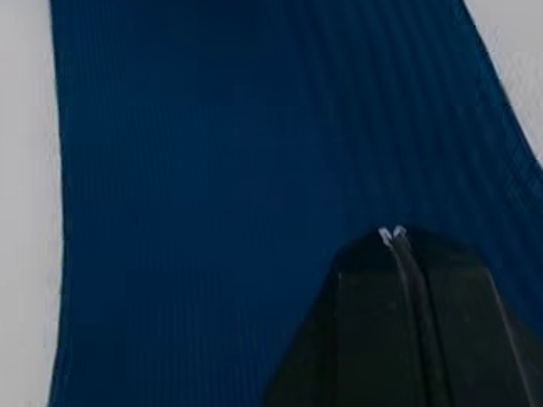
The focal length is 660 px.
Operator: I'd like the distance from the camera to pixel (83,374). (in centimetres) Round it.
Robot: 10 centimetres
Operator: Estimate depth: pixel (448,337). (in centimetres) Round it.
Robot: 6 centimetres
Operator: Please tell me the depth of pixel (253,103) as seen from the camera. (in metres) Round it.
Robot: 0.12 metres
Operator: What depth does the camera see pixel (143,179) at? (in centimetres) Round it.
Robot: 12 centimetres
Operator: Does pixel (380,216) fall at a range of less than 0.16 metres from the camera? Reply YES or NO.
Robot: YES
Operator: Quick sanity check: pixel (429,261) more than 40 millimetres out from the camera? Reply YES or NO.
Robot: YES
